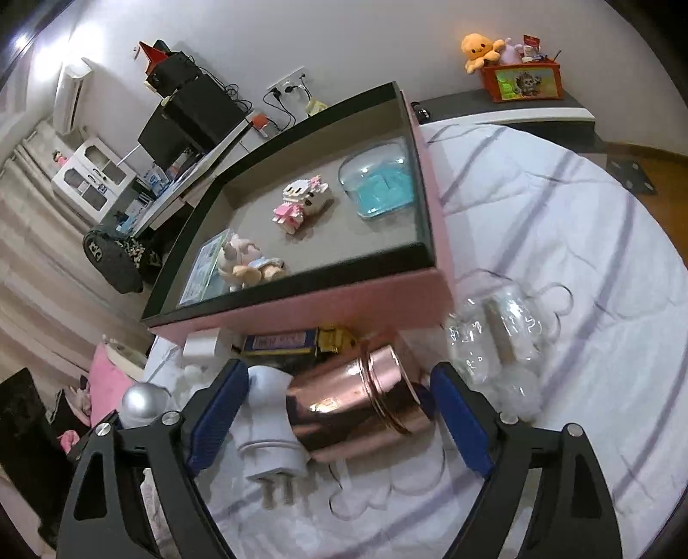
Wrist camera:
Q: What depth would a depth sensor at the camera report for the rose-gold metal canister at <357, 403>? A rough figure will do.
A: ~94 millimeters.
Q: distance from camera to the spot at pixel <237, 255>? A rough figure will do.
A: ~192 millimeters.
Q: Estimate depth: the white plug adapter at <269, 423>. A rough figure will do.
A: ~106 millimeters.
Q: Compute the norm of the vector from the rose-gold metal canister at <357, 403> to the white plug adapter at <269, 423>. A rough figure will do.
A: ~43 millimeters.
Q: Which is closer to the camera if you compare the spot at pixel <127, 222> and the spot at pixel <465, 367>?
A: The spot at pixel <465, 367>.
